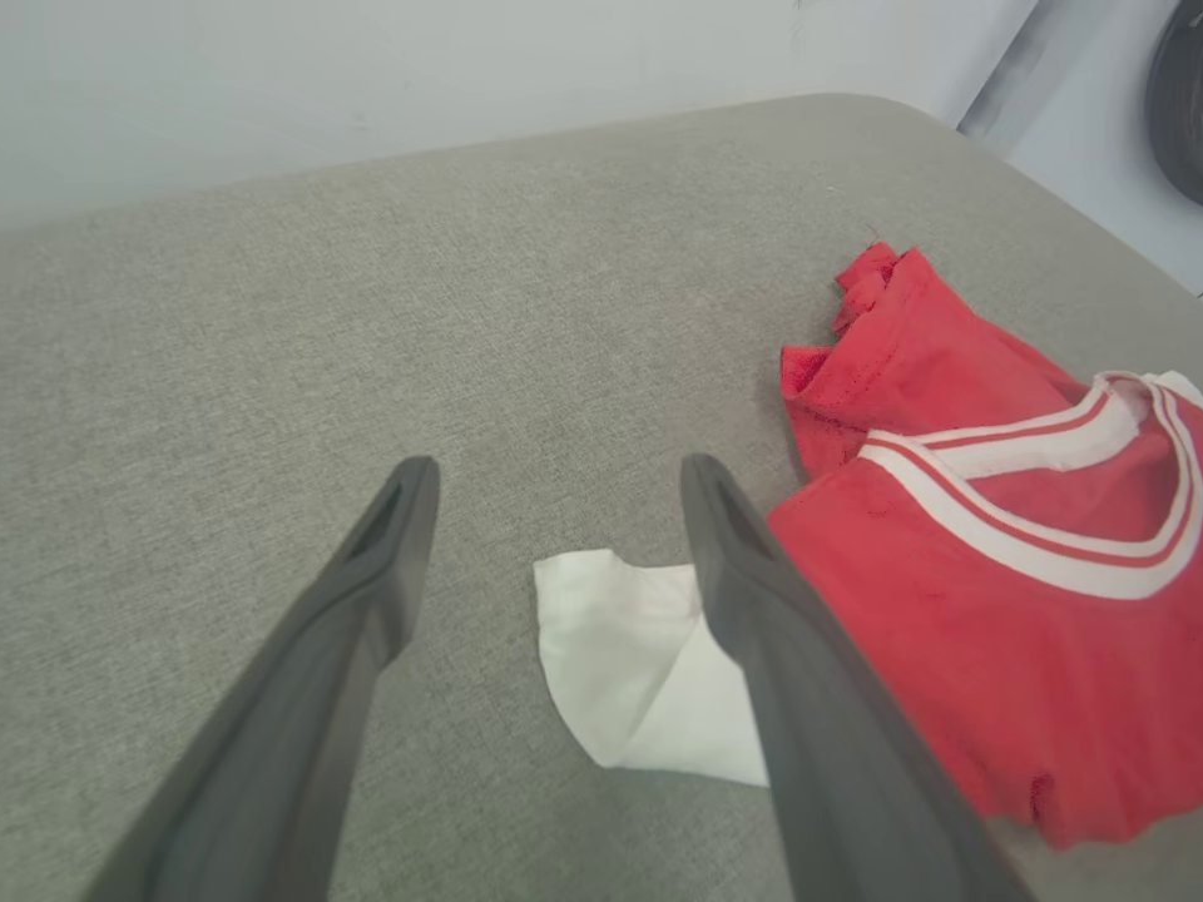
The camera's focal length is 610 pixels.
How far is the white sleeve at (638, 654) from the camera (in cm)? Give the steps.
Real size ≈ 6.0 cm
Opposite edges: (613, 551), (666, 769)
Apparent size = √((666 - 613)² + (769 - 551)²) = 224 px
Distance from the camera = focal length × real size / apparent size = 610 × 6.0 / 224 = 16.3 cm
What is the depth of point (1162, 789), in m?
0.152
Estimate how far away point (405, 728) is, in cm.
16.1
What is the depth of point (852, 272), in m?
0.303
